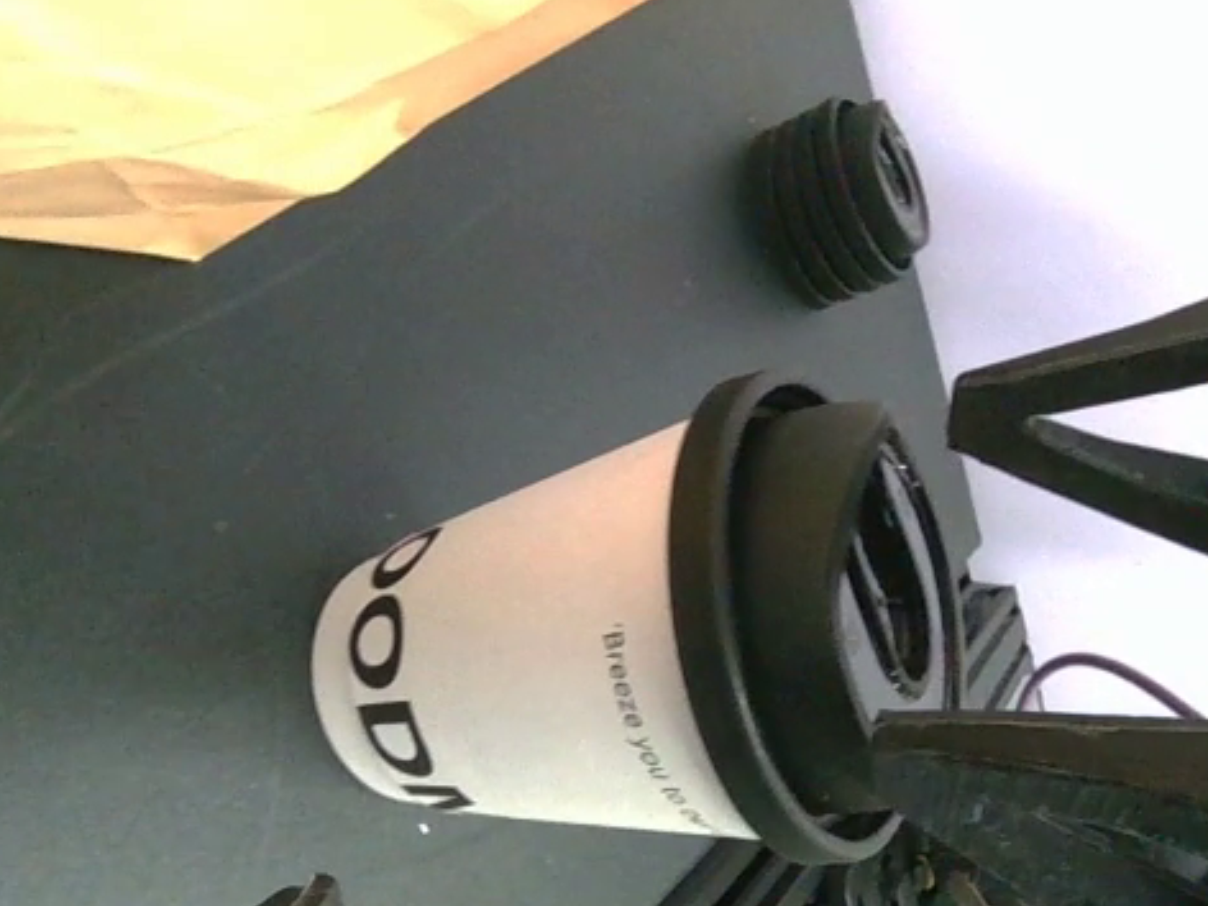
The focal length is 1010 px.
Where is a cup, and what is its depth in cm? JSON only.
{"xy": [664, 638], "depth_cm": 15.4}
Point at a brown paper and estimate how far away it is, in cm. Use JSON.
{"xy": [152, 113], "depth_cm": 13.9}
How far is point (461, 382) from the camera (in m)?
0.27
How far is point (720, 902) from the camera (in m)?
0.35
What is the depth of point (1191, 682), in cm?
71.6
